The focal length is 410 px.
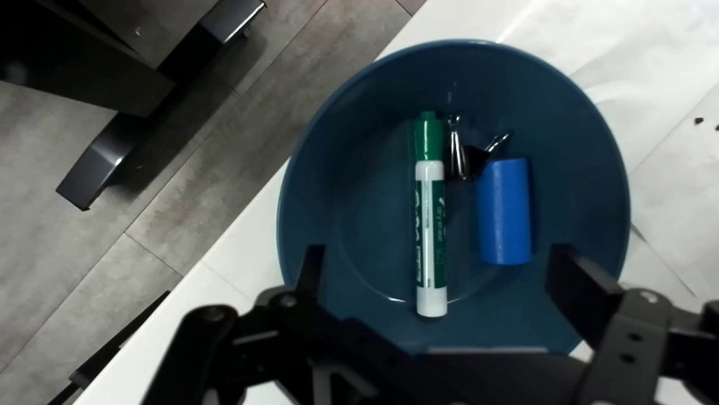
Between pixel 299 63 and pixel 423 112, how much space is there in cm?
90.5

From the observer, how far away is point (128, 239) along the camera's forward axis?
1067mm

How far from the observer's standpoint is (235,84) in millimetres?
1051

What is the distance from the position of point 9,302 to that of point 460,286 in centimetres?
126.6

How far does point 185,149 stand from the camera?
1056 mm

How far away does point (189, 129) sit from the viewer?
1051 mm

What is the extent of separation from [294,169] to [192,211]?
38.67 inches

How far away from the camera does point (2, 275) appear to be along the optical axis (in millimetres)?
1045

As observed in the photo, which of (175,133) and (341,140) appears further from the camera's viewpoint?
(175,133)

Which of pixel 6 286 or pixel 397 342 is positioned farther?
pixel 6 286

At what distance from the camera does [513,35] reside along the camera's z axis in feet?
0.84

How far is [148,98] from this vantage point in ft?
2.77

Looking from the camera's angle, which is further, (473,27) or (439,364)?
(473,27)

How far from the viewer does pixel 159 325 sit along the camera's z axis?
0.25m

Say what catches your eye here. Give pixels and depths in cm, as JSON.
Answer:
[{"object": "blue cylinder", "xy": [505, 214], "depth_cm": 23.5}, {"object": "marker", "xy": [430, 225], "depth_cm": 23.9}, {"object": "black binder clip", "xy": [474, 161], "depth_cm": 23.7}, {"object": "blue bowl", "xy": [365, 225], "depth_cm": 25.4}]

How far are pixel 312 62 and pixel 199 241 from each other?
0.55 m

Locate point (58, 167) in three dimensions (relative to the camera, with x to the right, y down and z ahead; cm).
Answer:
(-75.8, -9.3, 102.6)

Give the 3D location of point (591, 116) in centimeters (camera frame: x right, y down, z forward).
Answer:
(11.2, -4.3, 20.2)
